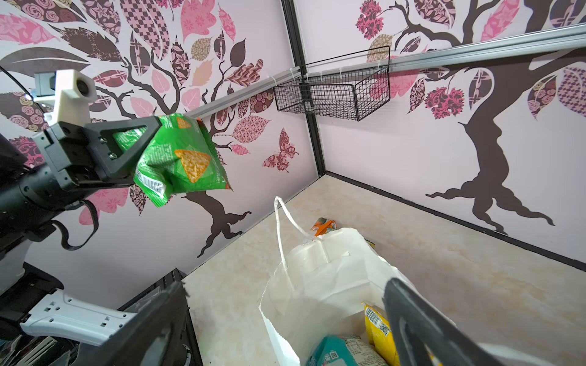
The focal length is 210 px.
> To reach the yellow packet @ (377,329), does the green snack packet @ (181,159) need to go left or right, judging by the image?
right
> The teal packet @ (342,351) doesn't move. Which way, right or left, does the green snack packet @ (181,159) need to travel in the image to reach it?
right
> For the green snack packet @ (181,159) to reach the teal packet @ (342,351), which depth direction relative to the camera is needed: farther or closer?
farther
